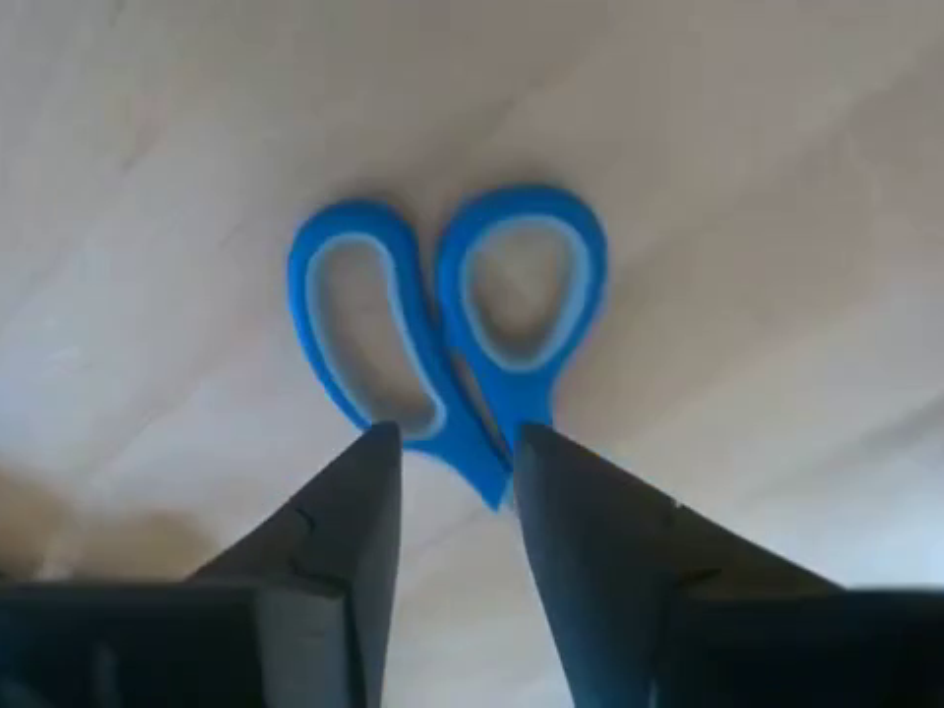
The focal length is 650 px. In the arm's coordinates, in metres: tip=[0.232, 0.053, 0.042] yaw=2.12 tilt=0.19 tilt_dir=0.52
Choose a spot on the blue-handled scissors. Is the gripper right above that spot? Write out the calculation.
Blue-handled scissors: at (447, 325)
Where the gripper would land: (435, 314)
Error right in the image ≈ 0.003 m
Error up in the image ≈ -0.003 m
Image right, in the arm's axes = (cos(yaw), sin(yaw)) = (cos(2.12), sin(2.12)) = (-0.522, 0.853)
Image up, in the arm's axes = (-sin(yaw), cos(yaw)) = (-0.853, -0.522)
Move = error right × image right + error up × image up = 0.003 × (-0.522, 0.853) + (-0.003) × (-0.853, -0.522) = (0.001, 0.004) m
New position = tip + move = (0.232, 0.053) + (0.001, 0.004) = (0.233, 0.057) m
Distance to move = √(0.001² + 0.004²) = 0.004 m
Lined up (within 0.02 m)? 0.004 < 0.02, so yes
